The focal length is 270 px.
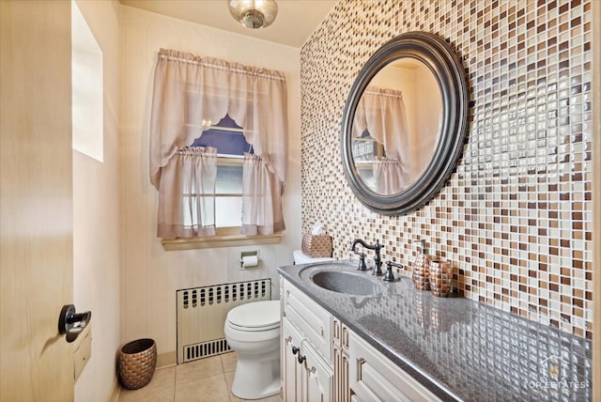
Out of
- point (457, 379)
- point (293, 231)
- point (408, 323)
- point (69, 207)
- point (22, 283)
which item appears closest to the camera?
point (22, 283)

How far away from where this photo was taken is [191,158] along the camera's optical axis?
208 cm

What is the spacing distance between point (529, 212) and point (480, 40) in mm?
646

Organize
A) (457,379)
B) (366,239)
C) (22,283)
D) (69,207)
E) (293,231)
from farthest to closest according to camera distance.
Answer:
(293,231) → (366,239) → (69,207) → (457,379) → (22,283)

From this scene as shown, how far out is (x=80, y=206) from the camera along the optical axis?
1198 mm

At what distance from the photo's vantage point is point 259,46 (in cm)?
238

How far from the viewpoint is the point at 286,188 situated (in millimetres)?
2471

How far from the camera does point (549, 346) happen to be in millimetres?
729

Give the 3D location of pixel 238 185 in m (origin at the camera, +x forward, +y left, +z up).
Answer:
(2.34, 0.53, 0.13)

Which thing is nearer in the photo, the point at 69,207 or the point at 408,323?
the point at 69,207

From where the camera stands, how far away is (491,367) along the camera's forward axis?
64cm

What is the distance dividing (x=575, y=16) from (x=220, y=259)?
2.27m

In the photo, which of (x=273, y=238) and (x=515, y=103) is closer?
(x=515, y=103)

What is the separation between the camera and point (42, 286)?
574 millimetres

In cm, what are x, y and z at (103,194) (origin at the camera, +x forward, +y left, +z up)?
(156, 112, 3)

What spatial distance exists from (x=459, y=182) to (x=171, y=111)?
194 centimetres

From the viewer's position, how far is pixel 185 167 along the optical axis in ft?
6.76

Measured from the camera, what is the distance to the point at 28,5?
1.76ft

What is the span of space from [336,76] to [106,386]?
2.41 m

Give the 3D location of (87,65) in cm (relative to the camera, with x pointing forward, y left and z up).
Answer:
(149, 116, 74)

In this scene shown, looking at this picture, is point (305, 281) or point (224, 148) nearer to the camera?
point (305, 281)

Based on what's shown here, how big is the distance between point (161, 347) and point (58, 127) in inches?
76.0

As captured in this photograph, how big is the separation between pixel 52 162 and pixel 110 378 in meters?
1.64
